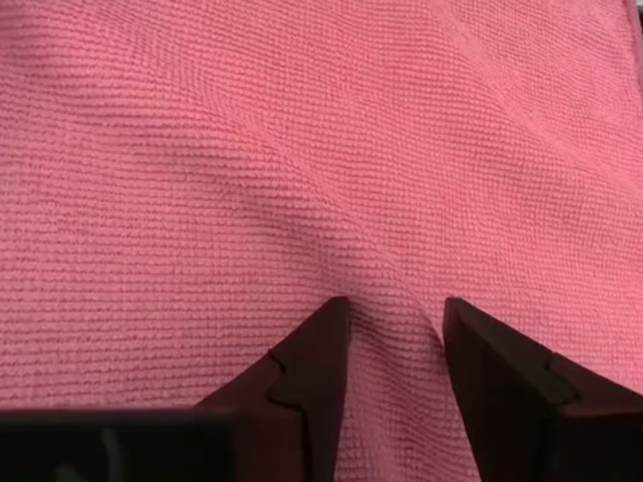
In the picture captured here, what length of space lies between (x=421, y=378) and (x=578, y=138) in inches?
4.08

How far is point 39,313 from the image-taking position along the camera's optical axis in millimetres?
96

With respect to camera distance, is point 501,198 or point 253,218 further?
point 501,198

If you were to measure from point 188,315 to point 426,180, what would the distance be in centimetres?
7.5

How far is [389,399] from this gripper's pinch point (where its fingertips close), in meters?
0.020

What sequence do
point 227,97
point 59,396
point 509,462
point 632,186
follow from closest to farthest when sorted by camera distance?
1. point 509,462
2. point 59,396
3. point 227,97
4. point 632,186

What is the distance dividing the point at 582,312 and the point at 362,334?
7.3 cm

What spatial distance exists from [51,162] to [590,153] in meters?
0.161

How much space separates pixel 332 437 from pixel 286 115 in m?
0.082

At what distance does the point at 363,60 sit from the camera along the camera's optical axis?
13.3 centimetres

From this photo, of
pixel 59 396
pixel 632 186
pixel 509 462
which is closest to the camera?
pixel 509 462

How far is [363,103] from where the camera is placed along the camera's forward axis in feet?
0.422

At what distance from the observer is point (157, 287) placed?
103 millimetres

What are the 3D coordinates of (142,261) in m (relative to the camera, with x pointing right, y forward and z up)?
(-0.041, 0.104, -0.005)

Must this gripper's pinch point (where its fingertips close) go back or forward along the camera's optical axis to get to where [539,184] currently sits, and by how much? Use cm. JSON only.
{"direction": "forward", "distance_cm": 2.5}

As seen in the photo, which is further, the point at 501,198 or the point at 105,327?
the point at 501,198

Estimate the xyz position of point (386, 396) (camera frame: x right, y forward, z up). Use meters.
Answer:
(0.017, 0.109, -0.040)

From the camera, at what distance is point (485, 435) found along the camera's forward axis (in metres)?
0.078

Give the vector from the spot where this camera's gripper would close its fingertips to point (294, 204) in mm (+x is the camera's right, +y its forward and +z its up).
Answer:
(-26, 1, 29)

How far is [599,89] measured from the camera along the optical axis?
15.6 cm

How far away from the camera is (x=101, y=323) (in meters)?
0.099

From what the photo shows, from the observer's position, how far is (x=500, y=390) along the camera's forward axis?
71 millimetres

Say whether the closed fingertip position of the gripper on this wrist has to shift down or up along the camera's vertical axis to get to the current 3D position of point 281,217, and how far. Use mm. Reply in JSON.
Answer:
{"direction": "up", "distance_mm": 26}

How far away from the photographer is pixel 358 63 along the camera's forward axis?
5.18 inches

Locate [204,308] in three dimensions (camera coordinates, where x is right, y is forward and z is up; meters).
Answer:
(-0.027, 0.104, -0.016)

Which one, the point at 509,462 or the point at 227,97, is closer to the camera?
the point at 509,462

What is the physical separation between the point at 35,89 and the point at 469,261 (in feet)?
0.389
